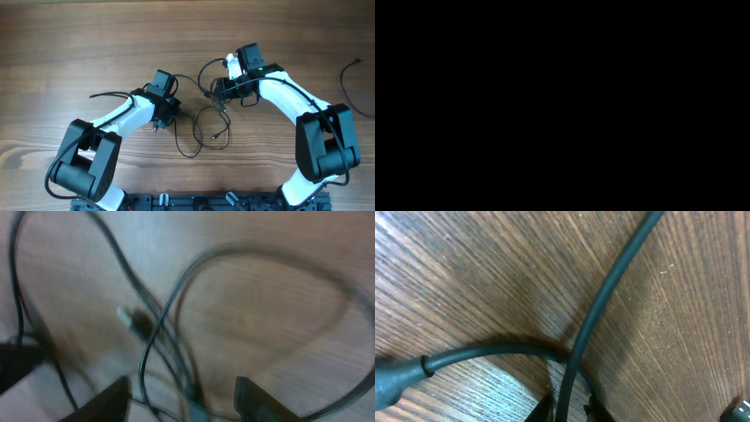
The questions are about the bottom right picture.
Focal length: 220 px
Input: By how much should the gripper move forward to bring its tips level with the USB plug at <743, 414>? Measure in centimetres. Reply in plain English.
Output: To be level with the USB plug at <743, 414>, the gripper must still advance 3.9cm.
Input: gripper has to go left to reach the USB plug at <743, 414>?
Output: No.
